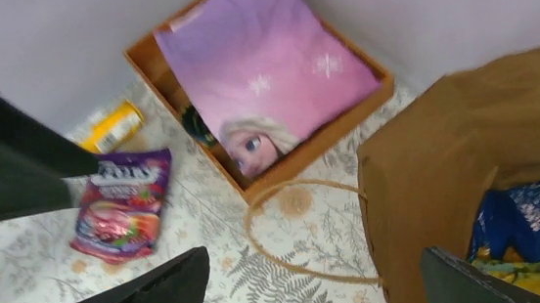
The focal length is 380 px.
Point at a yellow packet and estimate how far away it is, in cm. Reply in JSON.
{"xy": [113, 131], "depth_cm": 58.2}
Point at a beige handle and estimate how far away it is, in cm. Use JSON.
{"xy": [346, 279], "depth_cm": 47.4}
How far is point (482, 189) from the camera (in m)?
0.440
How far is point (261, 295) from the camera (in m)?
0.483
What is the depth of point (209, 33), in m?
0.540
